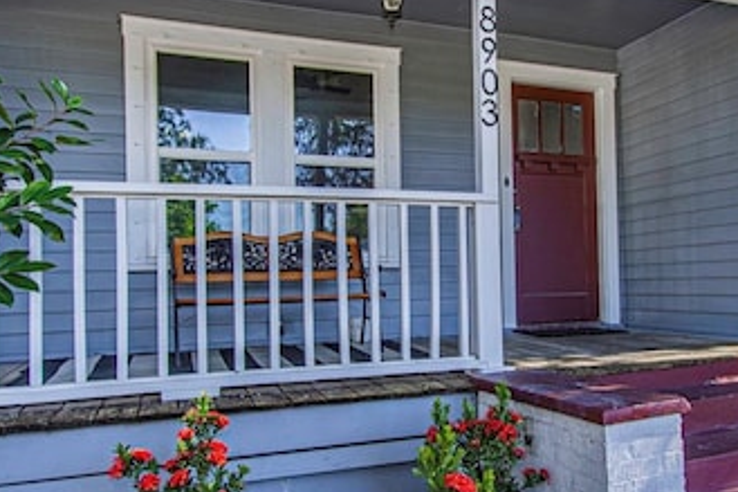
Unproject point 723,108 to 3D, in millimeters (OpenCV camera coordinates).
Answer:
(2326, -896, 4411)

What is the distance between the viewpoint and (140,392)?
9.14ft

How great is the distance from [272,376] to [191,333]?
153 cm

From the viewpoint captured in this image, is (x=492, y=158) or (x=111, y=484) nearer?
(x=111, y=484)

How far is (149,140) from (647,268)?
352cm

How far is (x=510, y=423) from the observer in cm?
234

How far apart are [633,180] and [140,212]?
3.48 m

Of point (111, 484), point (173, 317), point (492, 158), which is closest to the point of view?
point (111, 484)

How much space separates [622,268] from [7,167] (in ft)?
14.8

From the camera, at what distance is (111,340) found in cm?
421

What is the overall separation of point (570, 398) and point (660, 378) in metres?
1.07

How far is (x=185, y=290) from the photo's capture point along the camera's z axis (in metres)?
3.95

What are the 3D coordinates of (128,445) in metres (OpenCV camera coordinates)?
(-0.83, 0.70, 2.56)

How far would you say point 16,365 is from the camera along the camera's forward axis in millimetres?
3925

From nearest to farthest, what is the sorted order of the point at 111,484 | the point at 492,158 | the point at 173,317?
1. the point at 111,484
2. the point at 492,158
3. the point at 173,317

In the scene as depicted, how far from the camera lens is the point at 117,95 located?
13.9 ft

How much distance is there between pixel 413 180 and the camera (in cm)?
475

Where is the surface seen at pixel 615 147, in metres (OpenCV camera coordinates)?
(1.93, -0.77, 5.31)

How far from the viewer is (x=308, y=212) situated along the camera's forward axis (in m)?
3.11

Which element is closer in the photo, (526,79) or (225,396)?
(225,396)

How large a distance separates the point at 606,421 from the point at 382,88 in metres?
3.09

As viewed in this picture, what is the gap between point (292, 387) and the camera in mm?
2862
